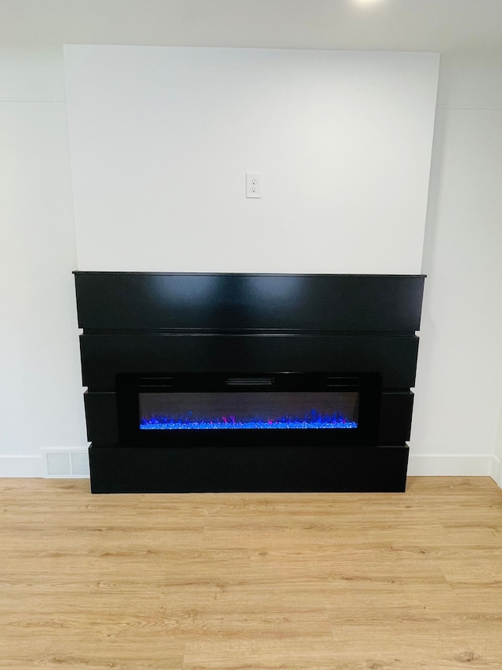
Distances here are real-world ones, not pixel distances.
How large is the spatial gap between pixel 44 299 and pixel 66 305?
5.0 inches

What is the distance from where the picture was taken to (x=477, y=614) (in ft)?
5.49

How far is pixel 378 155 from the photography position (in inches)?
85.0

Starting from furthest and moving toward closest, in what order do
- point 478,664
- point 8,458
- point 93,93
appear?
point 8,458, point 93,93, point 478,664

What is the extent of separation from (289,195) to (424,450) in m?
1.75

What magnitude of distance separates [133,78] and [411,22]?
49.9 inches

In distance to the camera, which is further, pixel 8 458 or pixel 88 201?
pixel 8 458

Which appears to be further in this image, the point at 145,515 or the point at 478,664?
the point at 145,515

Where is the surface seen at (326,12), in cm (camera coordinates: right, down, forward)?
(30, -129, 171)

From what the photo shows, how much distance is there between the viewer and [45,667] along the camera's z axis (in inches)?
57.2

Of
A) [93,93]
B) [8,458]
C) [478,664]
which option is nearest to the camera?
[478,664]

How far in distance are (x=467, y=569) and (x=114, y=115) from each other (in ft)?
8.77

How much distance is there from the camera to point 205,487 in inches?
96.7

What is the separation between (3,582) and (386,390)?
6.67ft

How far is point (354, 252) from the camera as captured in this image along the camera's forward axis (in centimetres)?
225

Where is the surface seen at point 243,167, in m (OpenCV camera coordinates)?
(-0.04, -0.84, 2.16)

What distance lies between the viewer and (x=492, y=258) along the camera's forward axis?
2430 millimetres

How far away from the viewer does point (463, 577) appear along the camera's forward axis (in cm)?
186

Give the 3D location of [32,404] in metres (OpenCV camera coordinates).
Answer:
(-1.30, 0.41, 2.56)

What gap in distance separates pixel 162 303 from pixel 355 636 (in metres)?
1.66

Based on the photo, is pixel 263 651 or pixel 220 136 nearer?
pixel 263 651

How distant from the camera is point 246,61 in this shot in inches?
80.8

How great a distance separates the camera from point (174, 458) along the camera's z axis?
2420 millimetres
